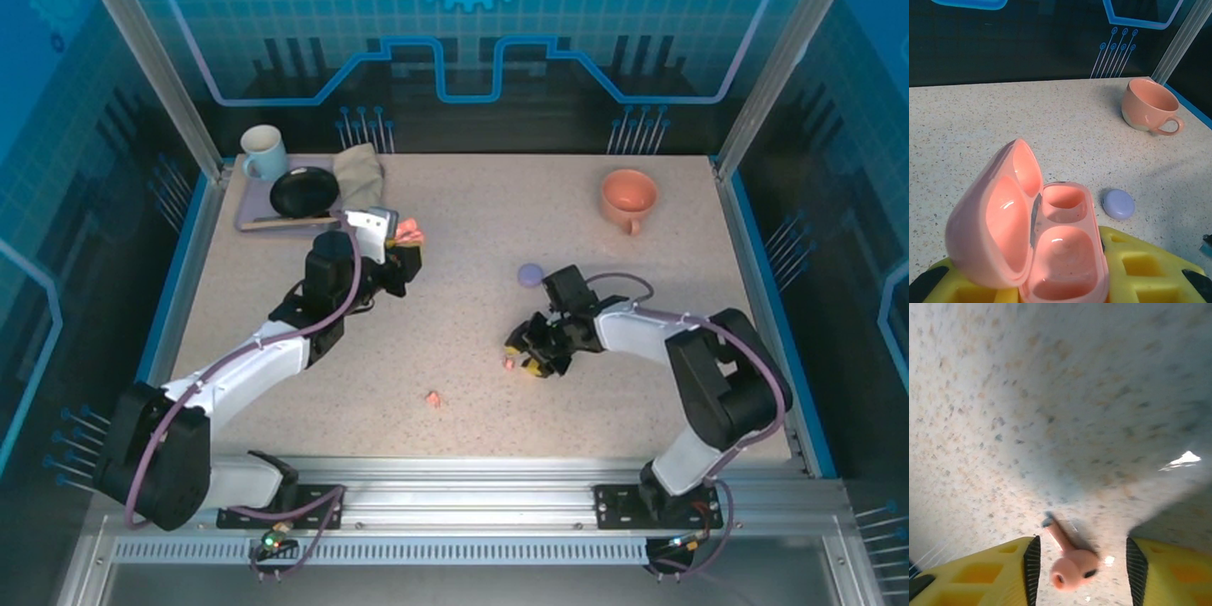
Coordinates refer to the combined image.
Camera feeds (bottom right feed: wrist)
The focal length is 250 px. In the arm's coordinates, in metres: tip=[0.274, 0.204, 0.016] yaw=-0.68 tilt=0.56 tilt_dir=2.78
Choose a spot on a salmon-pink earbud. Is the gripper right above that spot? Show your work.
Salmon-pink earbud: pixel (1072, 565)
Going straight down, the gripper lands at: (1095, 531)
Offset right in the picture ≈ -0.005 m
Offset up in the picture ≈ -0.012 m
Picture right, in the arm's axes = (cos(yaw), sin(yaw)) = (cos(-0.68), sin(-0.68)) = (0.778, -0.629)
Picture up, in the arm's axes = (-sin(yaw), cos(yaw)) = (0.629, 0.778)
Move = offset right * picture right + offset up * picture up = -0.005 * (0.778, -0.629) + (-0.012) * (0.629, 0.778) = (-0.011, -0.006) m
Goal = tip + move = (0.274, 0.204) + (-0.011, -0.006) = (0.263, 0.198) m
Distance to move = sqrt((-0.011)^2 + (-0.006)^2) = 0.013 m
Lined up (within 0.02 m)? 0.013 < 0.02, so yes
